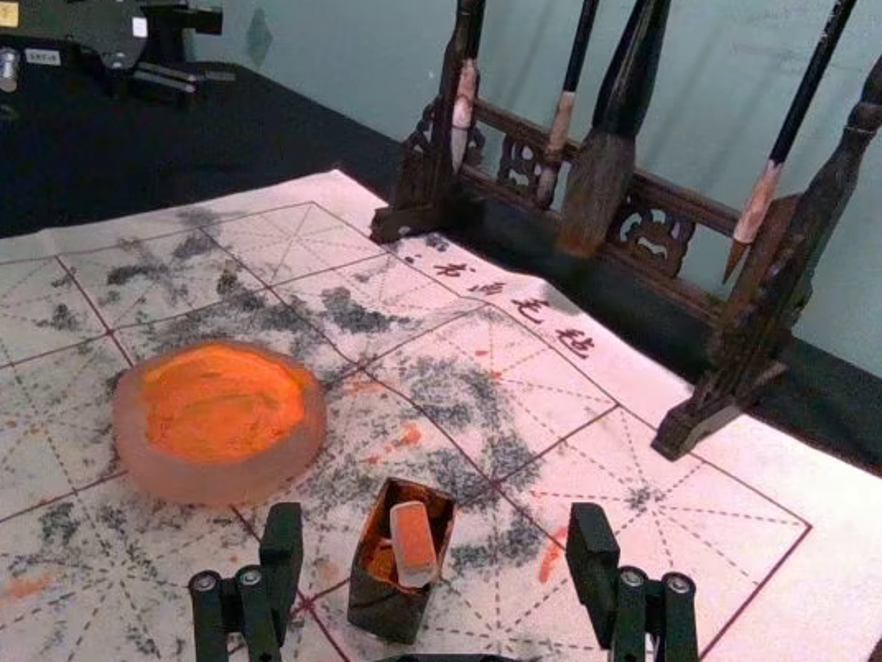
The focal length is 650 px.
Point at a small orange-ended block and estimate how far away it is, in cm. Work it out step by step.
Position in the image: (412, 531)
Edge pixels: (406, 503), (420, 586)
Span in pixels = √((420 - 406)² + (586 - 503)²) = 84 px
True span ≈ 2.7 cm
Distance from the camera = focal length × true span / span in pixels = 650 × 2.7 / 84 = 20.9 cm
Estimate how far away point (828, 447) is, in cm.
32.6
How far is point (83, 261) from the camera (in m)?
0.413
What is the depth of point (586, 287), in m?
0.441
